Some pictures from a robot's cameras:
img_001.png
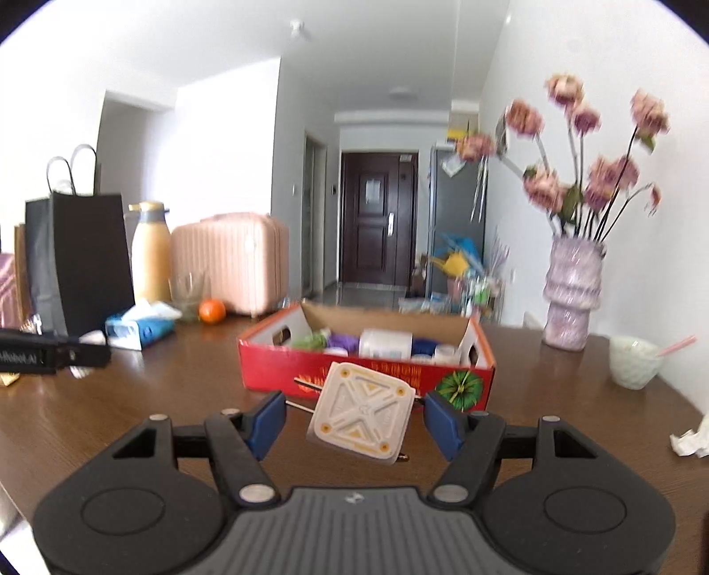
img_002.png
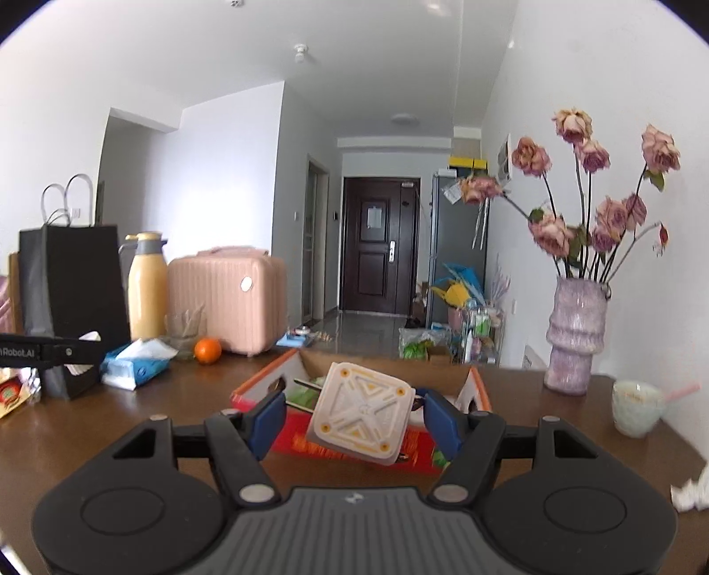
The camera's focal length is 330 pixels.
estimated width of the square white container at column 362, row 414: 4 centimeters
